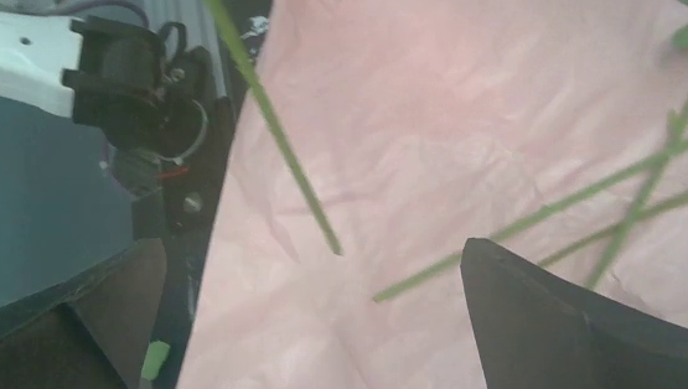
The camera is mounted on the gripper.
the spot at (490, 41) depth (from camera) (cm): 42.9
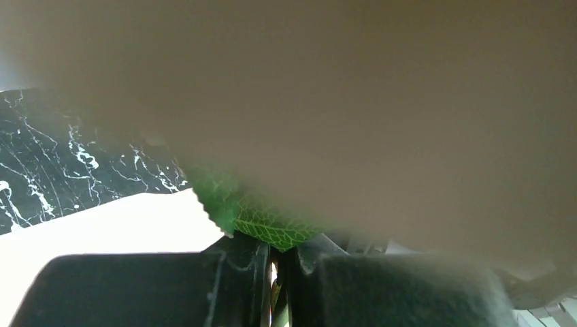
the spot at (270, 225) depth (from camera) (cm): 9.7
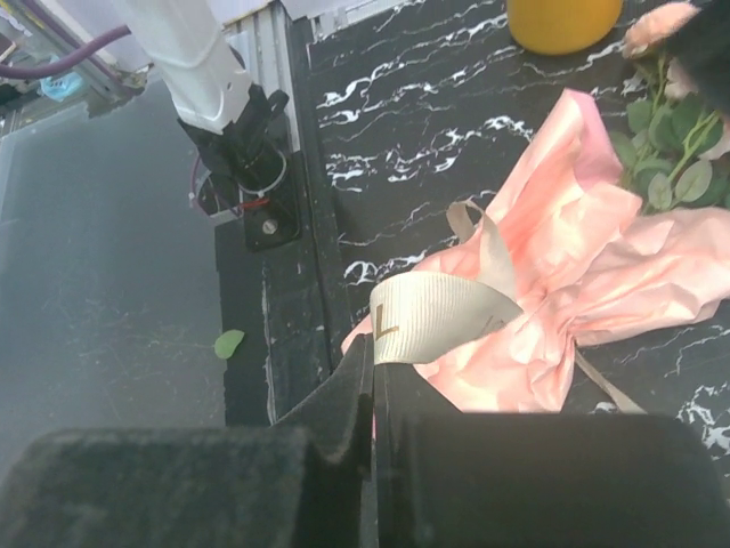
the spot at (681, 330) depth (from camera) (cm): 40.0
